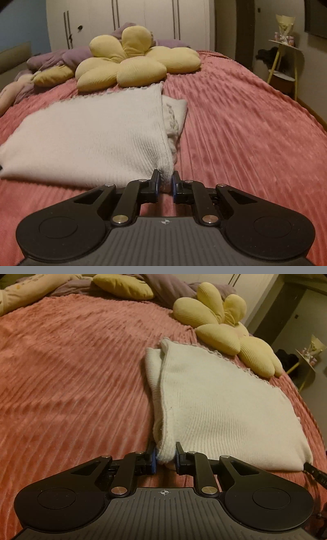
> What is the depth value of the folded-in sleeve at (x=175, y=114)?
9.5 inches
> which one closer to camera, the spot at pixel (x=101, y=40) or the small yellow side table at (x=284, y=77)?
The spot at pixel (x=101, y=40)
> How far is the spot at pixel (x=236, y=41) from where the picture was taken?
112.4 inches
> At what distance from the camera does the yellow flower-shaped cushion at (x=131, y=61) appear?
17.5 inches
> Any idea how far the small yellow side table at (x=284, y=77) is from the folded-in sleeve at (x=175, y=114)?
75.7 inches
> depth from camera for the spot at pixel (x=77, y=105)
12.4 inches
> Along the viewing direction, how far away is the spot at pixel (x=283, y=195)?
4.7 inches
